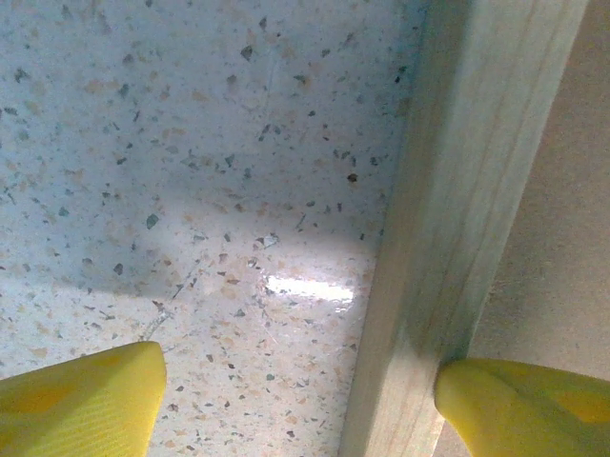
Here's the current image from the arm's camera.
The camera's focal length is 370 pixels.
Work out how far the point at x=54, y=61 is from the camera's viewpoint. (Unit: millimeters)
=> Maybe 84 mm.
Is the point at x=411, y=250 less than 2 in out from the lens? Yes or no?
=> no
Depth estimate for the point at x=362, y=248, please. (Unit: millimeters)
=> 101 mm, roughly.
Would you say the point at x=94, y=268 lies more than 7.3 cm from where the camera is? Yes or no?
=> yes
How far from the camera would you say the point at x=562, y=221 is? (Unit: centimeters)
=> The camera is 9.6 cm from the point at x=562, y=221.
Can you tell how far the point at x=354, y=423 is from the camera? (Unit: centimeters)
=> Approximately 11.4 cm.
